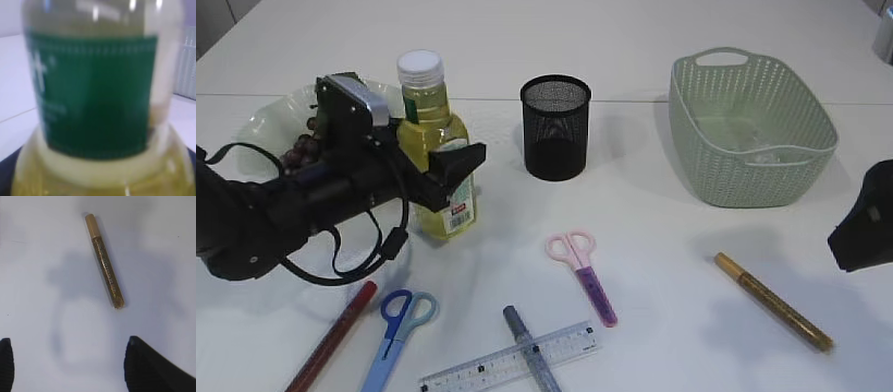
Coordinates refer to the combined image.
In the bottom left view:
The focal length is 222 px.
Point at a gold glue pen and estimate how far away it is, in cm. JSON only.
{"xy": [105, 261], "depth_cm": 28.9}
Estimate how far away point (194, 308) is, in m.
0.29
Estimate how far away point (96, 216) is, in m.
0.30
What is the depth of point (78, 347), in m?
0.30
